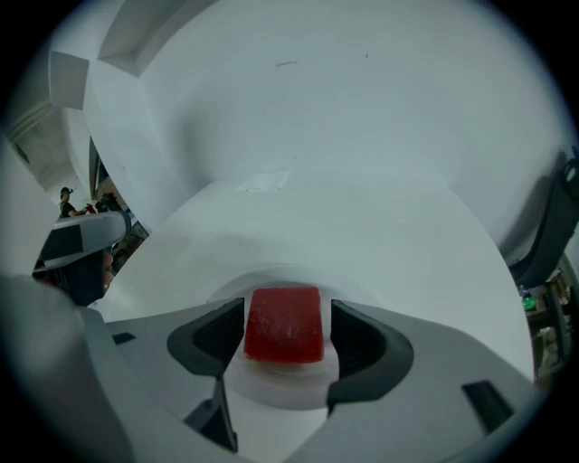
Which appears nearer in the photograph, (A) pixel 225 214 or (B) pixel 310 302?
(B) pixel 310 302

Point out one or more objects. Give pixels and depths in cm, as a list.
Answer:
- meat (284, 325): 7.9 cm

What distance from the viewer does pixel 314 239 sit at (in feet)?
0.627

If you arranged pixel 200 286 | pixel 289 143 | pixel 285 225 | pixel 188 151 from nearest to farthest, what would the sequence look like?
pixel 200 286 < pixel 285 225 < pixel 289 143 < pixel 188 151

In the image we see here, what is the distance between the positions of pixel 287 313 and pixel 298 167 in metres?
0.358

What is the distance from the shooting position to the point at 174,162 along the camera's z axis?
44.2 cm

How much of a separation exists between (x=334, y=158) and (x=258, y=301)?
350 millimetres

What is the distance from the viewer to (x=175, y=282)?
0.562 feet

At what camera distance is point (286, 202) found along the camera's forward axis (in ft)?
0.873

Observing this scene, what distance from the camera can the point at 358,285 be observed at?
0.443ft

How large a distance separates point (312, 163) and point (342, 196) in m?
0.149

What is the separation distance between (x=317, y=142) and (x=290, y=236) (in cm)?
25.4

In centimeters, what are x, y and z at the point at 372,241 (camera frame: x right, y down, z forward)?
(11.3, 1.4, 17.0)

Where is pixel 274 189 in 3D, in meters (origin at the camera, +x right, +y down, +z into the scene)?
(-0.035, -0.098, 0.310)

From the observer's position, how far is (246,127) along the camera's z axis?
308 millimetres

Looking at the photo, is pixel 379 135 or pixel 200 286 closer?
pixel 200 286

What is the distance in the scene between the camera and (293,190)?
11.54 inches

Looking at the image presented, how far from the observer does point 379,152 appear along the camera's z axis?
26.6cm
